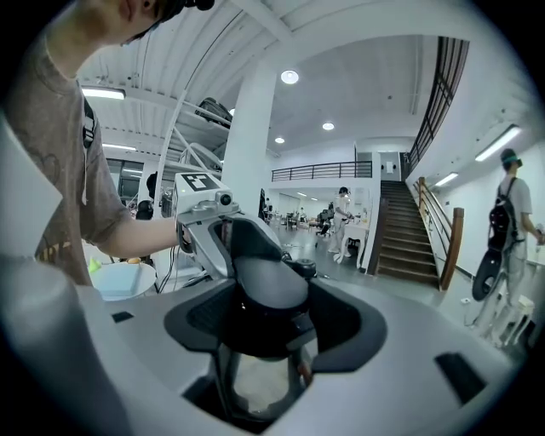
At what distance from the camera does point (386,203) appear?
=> approx. 166.6 centimetres
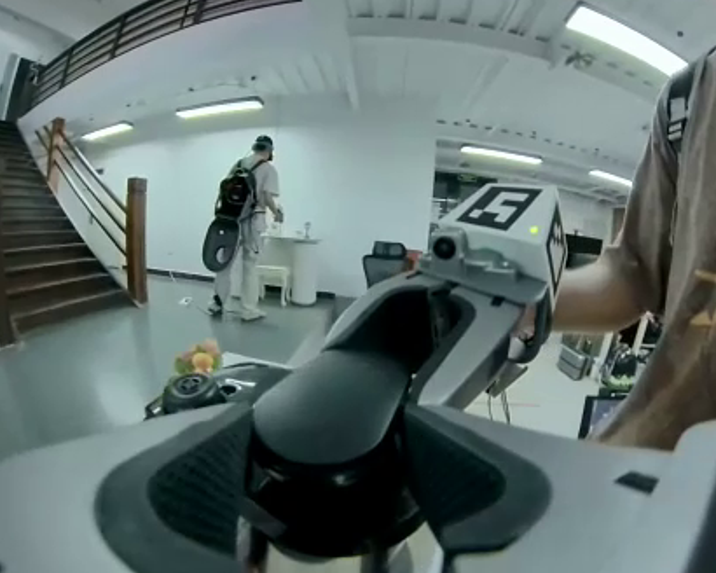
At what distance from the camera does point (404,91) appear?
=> approx. 268.6 centimetres
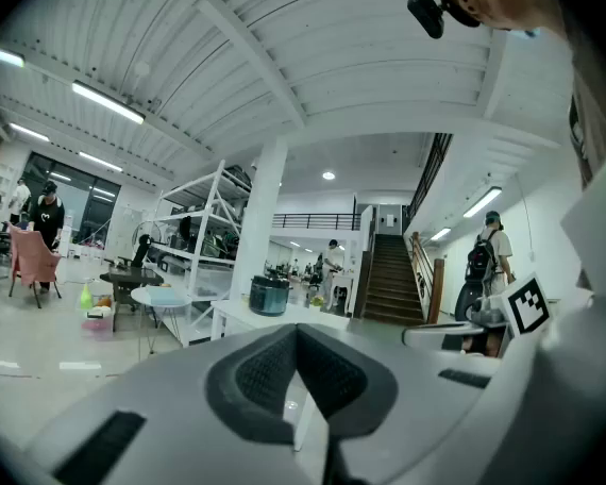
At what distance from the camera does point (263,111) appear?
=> approx. 165.9 centimetres
